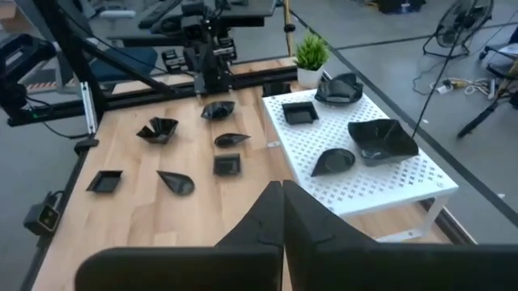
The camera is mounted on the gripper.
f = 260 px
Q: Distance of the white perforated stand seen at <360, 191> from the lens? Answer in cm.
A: 38.0 centimeters
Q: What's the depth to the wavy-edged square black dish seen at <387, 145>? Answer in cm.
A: 40.9 centimeters
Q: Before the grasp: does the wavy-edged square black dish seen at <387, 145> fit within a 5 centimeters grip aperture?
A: nope
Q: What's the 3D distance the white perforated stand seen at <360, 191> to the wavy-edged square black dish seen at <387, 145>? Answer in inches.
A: 3.5 inches
